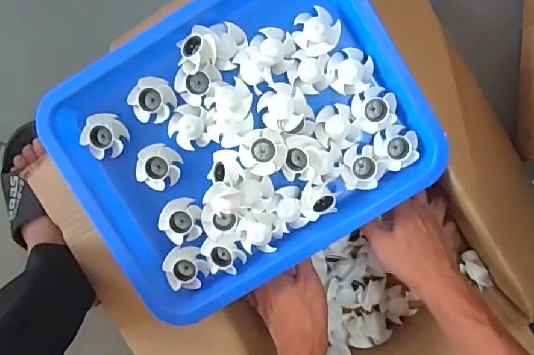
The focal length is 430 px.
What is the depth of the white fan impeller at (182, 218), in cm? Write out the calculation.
Edge pixels: (179, 198), (179, 245)
Physical size ≈ 4.8 cm
Size in the image = 245 - 198 = 47 px
Depth = focal length · physical size / size in the image = 430 · 4.8 / 47 = 43.9 cm
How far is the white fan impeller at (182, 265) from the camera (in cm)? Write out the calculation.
Edge pixels: (162, 268), (208, 268)
Physical size ≈ 4.7 cm
Size in the image = 208 - 162 = 46 px
Depth = focal length · physical size / size in the image = 430 · 4.7 / 46 = 43.9 cm
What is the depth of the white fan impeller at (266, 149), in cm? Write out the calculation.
Edge pixels: (238, 149), (287, 149)
Physical size ≈ 4.7 cm
Size in the image = 287 - 238 = 49 px
Depth = focal length · physical size / size in the image = 430 · 4.7 / 49 = 41.2 cm
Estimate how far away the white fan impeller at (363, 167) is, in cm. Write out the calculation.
Edge pixels: (364, 145), (364, 190)
Physical size ≈ 4.4 cm
Size in the image = 190 - 145 = 45 px
Depth = focal length · physical size / size in the image = 430 · 4.4 / 45 = 42.0 cm
